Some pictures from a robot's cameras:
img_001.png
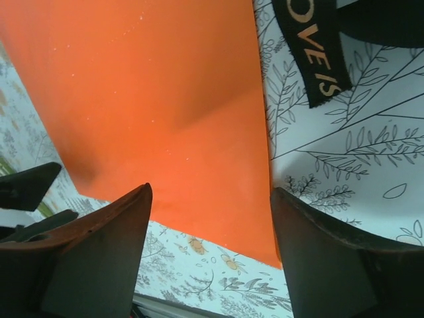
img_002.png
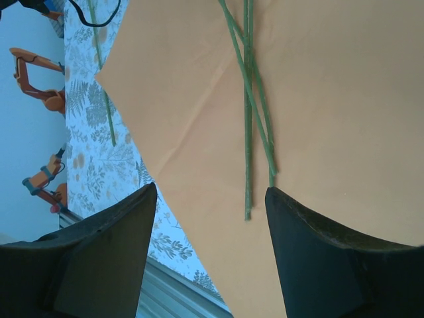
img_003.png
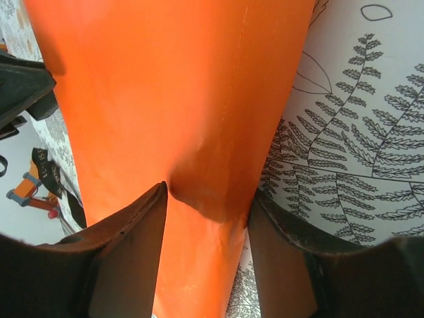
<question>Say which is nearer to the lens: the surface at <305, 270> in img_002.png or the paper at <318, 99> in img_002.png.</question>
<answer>surface at <305, 270> in img_002.png</answer>
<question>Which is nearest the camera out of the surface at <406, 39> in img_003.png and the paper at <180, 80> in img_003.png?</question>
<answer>surface at <406, 39> in img_003.png</answer>
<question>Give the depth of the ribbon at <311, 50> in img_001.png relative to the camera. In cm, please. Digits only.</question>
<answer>10.5</answer>
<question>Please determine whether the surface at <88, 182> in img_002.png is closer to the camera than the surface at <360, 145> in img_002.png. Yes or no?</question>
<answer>no</answer>
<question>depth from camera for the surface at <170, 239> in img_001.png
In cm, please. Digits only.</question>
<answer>27.2</answer>
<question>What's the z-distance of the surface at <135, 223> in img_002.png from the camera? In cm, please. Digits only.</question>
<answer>11.1</answer>
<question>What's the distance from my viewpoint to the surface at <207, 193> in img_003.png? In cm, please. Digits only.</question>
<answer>13.7</answer>
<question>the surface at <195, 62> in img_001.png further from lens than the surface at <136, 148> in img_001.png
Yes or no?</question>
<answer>no</answer>
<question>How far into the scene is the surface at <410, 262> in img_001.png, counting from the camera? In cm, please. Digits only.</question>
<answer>4.6</answer>
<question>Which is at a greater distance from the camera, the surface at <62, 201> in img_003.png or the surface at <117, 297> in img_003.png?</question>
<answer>surface at <62, 201> in img_003.png</answer>
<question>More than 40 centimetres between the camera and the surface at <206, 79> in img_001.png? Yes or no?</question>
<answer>no</answer>
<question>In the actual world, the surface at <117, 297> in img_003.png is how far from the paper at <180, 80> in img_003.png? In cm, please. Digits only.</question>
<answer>9.2</answer>
